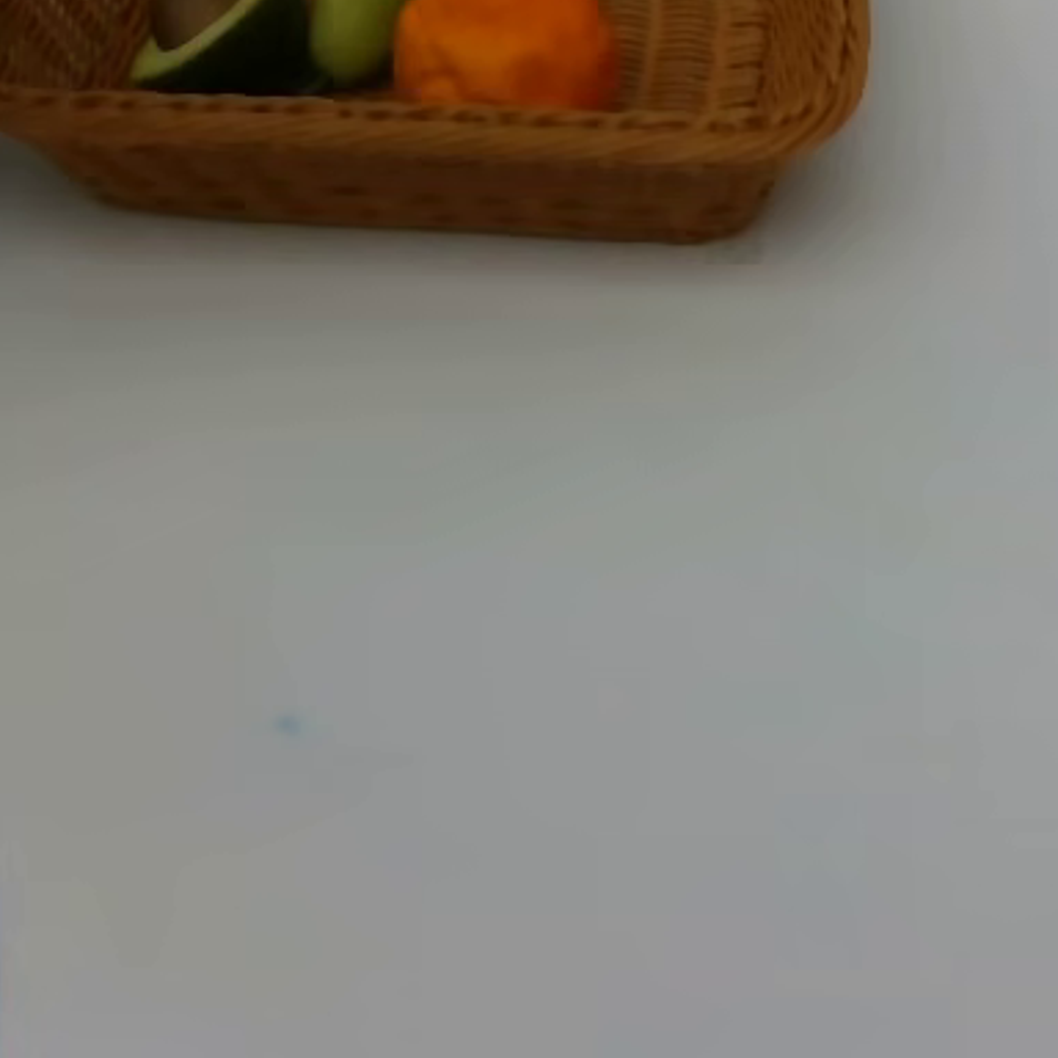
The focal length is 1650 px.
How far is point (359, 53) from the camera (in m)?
0.583
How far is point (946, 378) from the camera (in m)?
0.517
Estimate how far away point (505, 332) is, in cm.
53.6
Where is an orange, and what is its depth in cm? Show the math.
Location: (516, 31)
Edges: (398, 27), (613, 35)
Apparent size = sqrt((613 - 398)^2 + (35 - 27)^2) = 215 px
True size: about 7.1 cm
Distance from the camera = focal length * true size / apparent size = 1650 * 7.1 / 215 = 54.5 cm
